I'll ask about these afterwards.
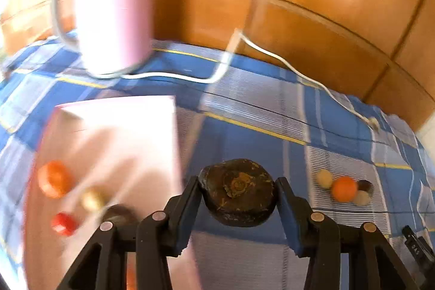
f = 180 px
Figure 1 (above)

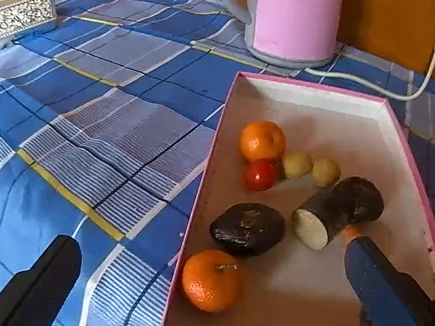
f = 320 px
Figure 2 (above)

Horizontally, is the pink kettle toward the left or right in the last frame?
right
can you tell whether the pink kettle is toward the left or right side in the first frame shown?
left
